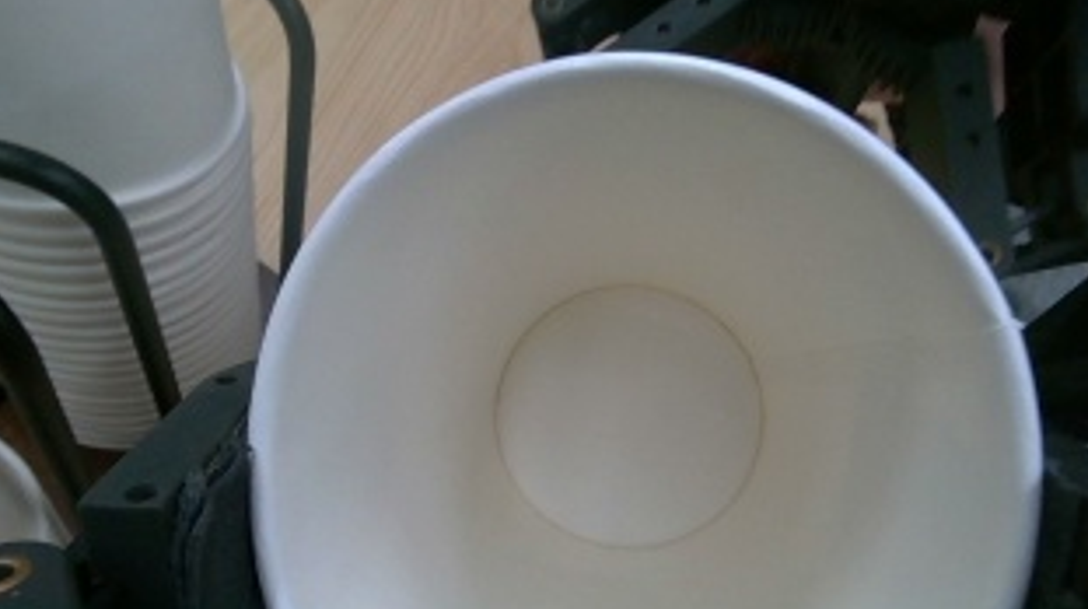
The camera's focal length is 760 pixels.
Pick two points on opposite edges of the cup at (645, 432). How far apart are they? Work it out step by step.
Real size ≈ 7.5 cm
Edge pixels: (253, 432), (1037, 432)
Apparent size = 1037 - 253 = 784 px
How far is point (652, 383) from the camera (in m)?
0.12
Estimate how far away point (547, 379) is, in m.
0.13
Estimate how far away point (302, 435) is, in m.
0.08
